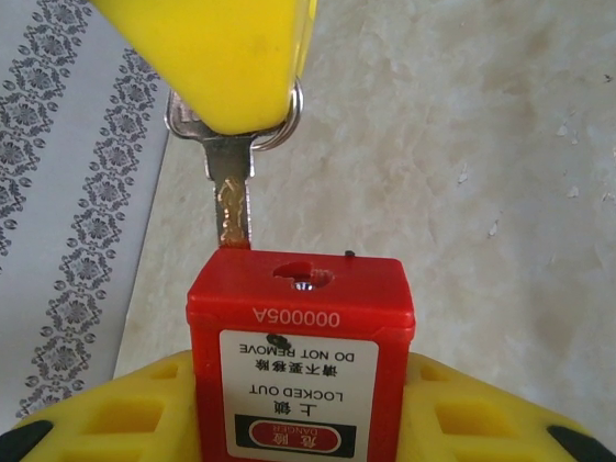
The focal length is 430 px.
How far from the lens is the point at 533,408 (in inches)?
2.82

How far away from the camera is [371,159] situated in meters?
0.407

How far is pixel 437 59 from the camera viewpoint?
393 mm

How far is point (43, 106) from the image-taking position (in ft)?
1.902

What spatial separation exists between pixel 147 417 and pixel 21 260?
0.566 m

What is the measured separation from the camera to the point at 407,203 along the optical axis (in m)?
0.365

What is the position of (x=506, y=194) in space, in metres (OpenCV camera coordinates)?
(0.143, -0.026, 0.313)

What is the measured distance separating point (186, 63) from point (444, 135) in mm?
328

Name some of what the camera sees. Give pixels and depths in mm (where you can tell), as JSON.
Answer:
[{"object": "key", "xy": [233, 191], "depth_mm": 88}, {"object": "metal ring", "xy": [293, 109]}, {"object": "keyhole", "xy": [300, 277], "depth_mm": 81}, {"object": "white label", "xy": [300, 389], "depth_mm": 75}]

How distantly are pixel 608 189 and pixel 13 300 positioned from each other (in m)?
0.611

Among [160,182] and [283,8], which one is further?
[160,182]

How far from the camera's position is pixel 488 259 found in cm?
30.6

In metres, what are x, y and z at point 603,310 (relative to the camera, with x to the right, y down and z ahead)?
(0.171, 0.046, 0.254)

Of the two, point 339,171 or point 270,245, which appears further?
point 270,245

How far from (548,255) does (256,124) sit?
0.859 ft

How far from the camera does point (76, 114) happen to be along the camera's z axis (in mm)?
614

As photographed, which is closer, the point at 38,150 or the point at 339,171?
the point at 339,171

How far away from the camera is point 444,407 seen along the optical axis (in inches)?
2.88
